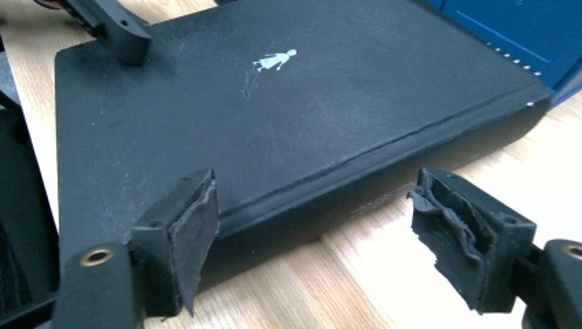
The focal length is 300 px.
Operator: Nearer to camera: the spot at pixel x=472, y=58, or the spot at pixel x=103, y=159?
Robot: spot at pixel x=103, y=159
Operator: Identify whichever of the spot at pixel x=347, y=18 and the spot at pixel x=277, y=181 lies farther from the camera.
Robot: spot at pixel x=347, y=18
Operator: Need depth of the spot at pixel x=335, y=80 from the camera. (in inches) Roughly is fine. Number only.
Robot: 6
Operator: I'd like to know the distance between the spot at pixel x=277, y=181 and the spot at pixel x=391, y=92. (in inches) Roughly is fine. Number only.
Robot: 3
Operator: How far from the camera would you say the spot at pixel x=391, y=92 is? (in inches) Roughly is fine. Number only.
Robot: 5
